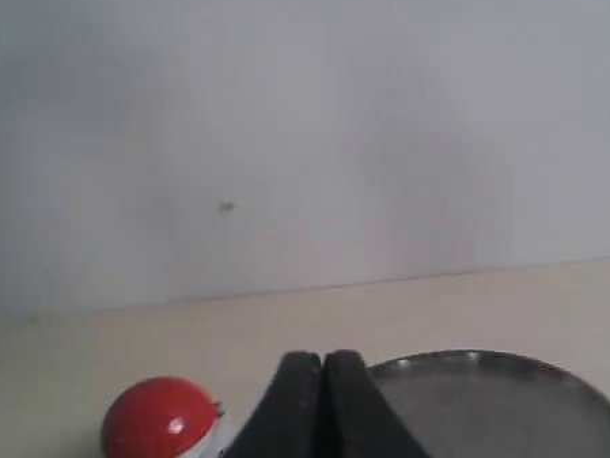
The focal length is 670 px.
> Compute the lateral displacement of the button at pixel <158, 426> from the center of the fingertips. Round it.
Left by 5 inches.
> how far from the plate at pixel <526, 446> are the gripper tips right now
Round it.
~16 inches.
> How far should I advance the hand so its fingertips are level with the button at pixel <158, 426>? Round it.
~12 inches.
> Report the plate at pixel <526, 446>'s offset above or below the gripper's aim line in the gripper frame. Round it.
Down by 10 inches.
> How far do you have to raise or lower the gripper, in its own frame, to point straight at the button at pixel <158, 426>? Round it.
Down by 10 inches.
